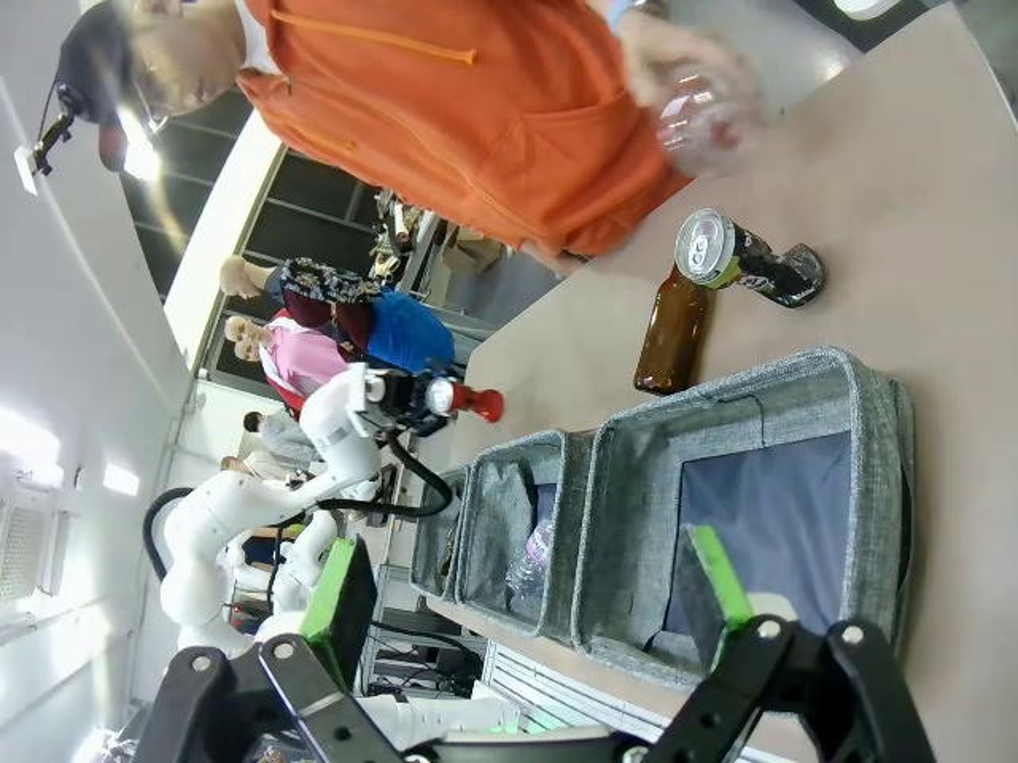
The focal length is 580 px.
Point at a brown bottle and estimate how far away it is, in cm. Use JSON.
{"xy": [676, 325], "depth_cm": 56.0}
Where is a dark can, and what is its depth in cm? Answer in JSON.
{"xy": [719, 255], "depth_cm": 38.7}
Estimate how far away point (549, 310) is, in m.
0.978
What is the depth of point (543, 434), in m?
0.627
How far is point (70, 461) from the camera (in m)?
2.721
